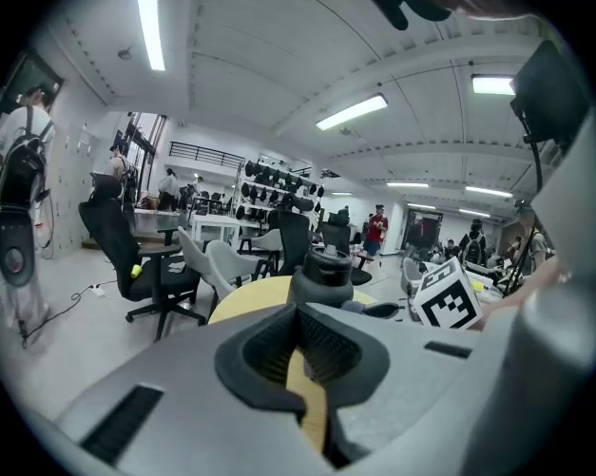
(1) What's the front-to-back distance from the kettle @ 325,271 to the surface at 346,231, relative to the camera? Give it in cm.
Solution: 183 centimeters
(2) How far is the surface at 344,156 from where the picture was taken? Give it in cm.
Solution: 374 centimeters
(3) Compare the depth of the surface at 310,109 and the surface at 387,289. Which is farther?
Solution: the surface at 387,289
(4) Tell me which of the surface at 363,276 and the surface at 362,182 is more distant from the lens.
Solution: the surface at 362,182
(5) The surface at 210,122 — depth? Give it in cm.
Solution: 234 centimeters
